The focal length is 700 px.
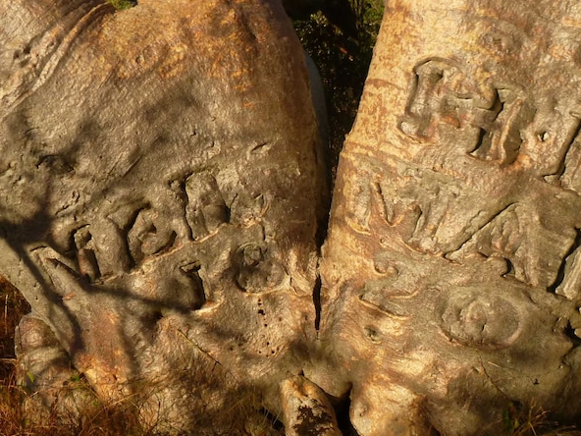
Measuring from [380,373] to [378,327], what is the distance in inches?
8.0

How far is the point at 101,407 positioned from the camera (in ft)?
10.0

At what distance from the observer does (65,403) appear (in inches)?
125

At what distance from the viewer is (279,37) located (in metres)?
2.93

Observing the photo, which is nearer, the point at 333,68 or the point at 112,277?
the point at 112,277

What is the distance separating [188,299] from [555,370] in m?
1.51

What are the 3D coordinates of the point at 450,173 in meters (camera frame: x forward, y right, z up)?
(2.45, 0.57, 0.16)

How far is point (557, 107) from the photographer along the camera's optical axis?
2287mm

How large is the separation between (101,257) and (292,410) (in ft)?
3.37

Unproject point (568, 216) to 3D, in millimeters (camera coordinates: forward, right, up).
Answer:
(2392, 967, 5)

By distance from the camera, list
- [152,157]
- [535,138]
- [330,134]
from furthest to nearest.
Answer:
[330,134]
[152,157]
[535,138]

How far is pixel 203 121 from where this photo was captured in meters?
2.81

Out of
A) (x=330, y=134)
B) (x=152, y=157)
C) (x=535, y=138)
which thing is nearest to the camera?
(x=535, y=138)

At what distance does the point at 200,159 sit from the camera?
2837mm

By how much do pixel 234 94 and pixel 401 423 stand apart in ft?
4.88

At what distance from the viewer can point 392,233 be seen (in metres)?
2.64

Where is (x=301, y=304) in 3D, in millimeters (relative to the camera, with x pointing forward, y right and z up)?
(3035, 49, -377)

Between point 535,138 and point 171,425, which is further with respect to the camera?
point 171,425

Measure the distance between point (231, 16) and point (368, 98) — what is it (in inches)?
26.9

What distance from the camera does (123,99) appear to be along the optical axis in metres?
2.74

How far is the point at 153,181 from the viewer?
2.83 metres

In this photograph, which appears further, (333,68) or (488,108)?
(333,68)

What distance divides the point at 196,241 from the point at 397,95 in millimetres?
1028
